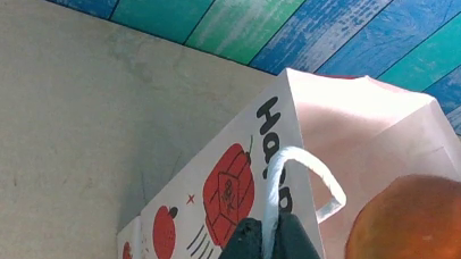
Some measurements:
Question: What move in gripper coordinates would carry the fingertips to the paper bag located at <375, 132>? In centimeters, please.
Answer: Right 6.6 cm, down 7.6 cm, forward 15.9 cm.

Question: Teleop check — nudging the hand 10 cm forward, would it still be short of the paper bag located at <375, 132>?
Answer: Yep.

